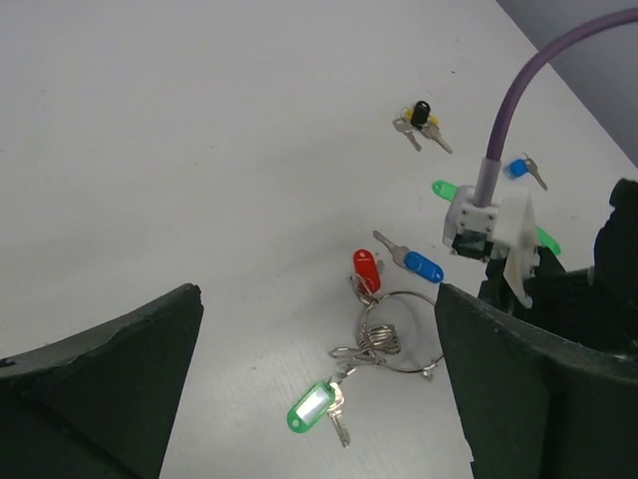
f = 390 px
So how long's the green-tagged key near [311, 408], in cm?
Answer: 4.8 cm.
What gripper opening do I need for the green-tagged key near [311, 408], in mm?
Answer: 23 mm.
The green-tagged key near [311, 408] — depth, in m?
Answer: 0.333 m.
